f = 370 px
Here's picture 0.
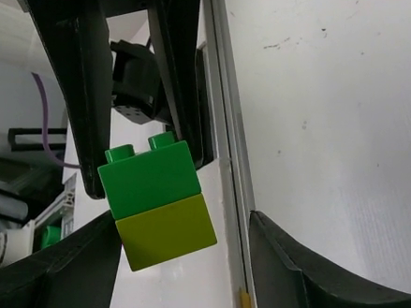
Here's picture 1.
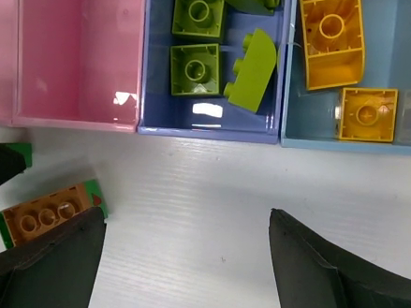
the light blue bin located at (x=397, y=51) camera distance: 23 centimetres
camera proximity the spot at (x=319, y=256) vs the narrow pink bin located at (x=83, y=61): the spot at (x=319, y=256)
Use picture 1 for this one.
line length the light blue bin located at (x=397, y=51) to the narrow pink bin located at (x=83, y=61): 21 centimetres
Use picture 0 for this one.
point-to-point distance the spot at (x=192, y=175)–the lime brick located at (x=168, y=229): 2 centimetres
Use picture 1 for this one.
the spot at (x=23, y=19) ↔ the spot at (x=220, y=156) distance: 15 centimetres
